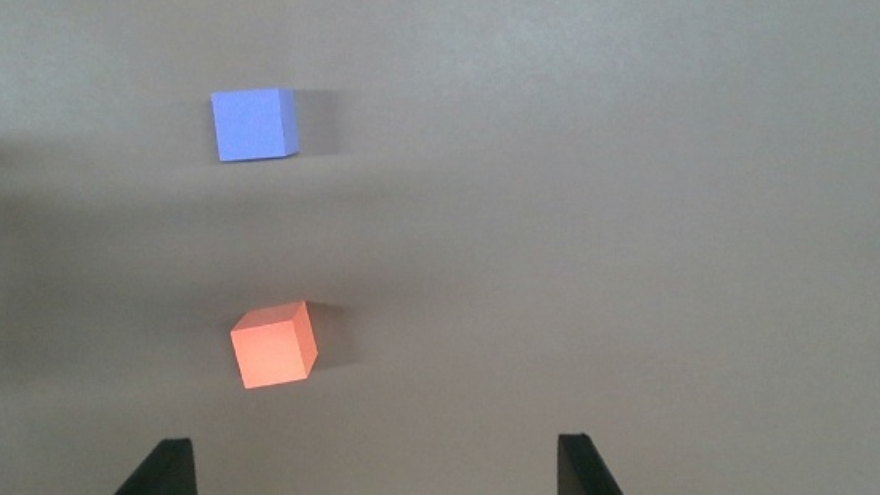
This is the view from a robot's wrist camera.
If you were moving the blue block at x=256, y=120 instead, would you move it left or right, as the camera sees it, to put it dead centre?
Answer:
right
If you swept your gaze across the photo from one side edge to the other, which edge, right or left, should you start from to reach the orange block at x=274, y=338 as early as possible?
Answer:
left
